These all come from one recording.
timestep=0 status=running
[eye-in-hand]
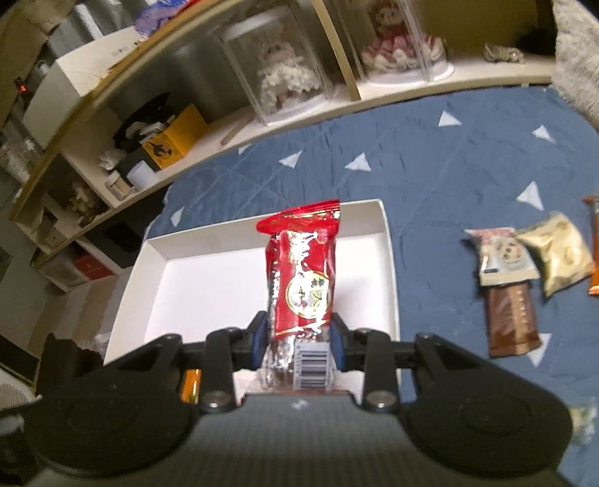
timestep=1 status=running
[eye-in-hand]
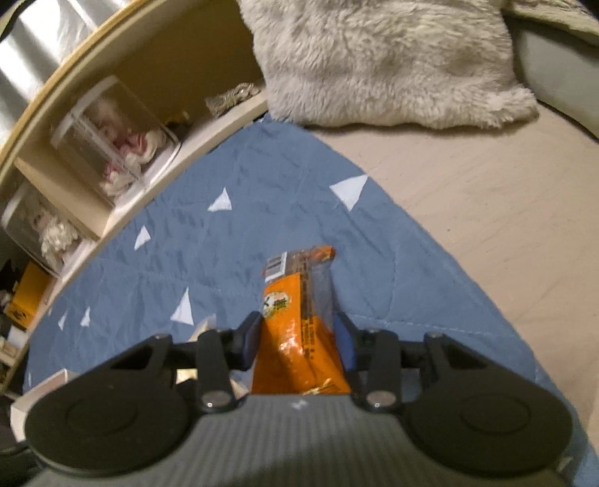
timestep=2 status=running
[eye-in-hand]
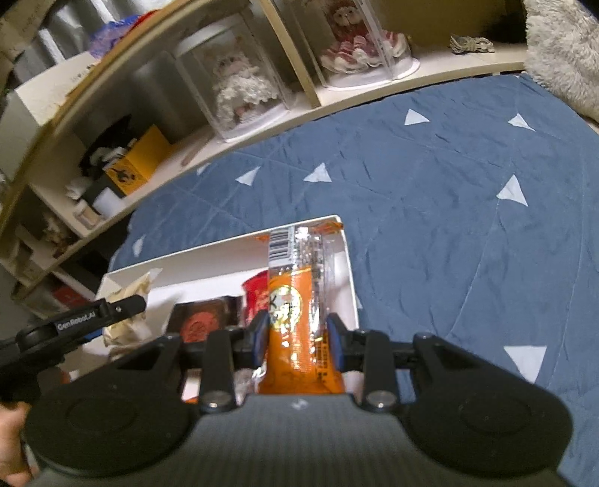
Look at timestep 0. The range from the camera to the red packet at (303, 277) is 14.5 cm.
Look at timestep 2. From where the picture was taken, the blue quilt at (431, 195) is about 25.0 cm away.
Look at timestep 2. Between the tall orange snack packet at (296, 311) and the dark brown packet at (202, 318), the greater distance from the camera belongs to the dark brown packet.
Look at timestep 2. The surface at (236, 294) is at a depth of 27.0 cm.
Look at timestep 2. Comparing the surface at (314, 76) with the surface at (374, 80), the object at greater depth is the surface at (314, 76).
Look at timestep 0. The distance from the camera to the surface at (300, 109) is 45.8 cm.
